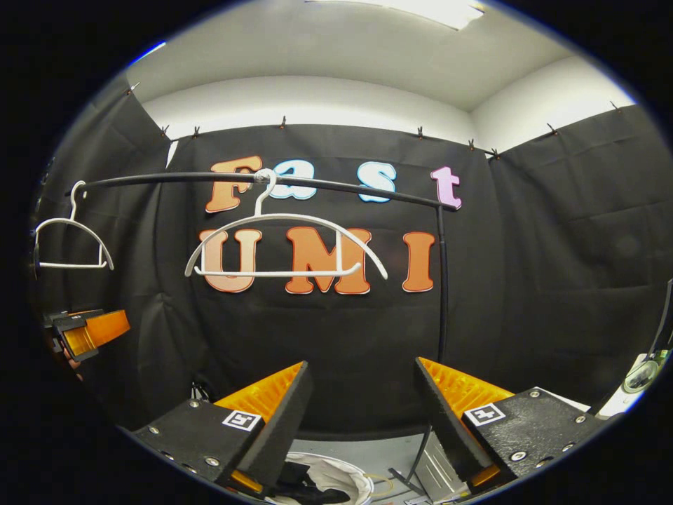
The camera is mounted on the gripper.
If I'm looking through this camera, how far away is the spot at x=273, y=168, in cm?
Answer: About 106.8 centimetres.
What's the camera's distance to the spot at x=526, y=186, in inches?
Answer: Maybe 36.0 inches.
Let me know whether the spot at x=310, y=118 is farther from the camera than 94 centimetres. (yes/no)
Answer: yes
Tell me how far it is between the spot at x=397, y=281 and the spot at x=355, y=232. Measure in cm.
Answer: ~32.3 centimetres
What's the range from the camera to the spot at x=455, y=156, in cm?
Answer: Its depth is about 115.6 centimetres.
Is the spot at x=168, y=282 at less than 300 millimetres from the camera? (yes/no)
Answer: no
